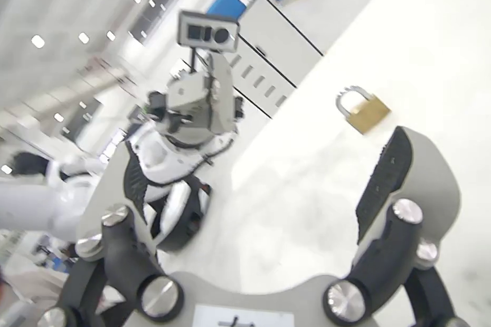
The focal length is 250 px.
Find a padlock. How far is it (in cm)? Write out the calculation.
Position in the image: (365, 115)
Edge pixels: (346, 120), (372, 94)
Apparent size = √((372 - 346)² + (120 - 94)²) = 37 px
Actual size ≈ 4.2 cm
Distance from the camera = focal length · actual size / apparent size = 250 · 4.2 / 37 = 28.4 cm
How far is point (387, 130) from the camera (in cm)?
28.2
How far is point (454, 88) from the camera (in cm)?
24.2
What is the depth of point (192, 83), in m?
0.182
